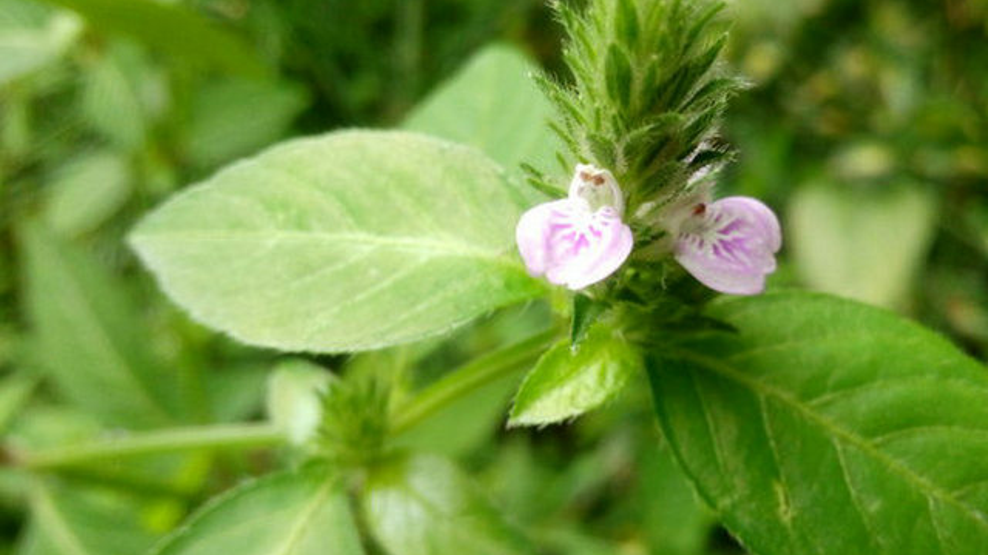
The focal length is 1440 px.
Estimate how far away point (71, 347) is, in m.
0.216
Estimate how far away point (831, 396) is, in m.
0.127
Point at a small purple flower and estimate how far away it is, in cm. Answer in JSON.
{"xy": [578, 232], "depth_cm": 11.8}
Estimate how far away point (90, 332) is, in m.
0.217
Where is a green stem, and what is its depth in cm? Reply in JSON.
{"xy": [147, 446], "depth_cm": 16.7}
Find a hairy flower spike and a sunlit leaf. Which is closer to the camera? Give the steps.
Hairy flower spike: at (644, 63), depth ~ 11.5 cm
Sunlit leaf: at (341, 242), depth ~ 13.7 cm
Compare the depths: 11.5 < 13.7
Closer to the camera: hairy flower spike
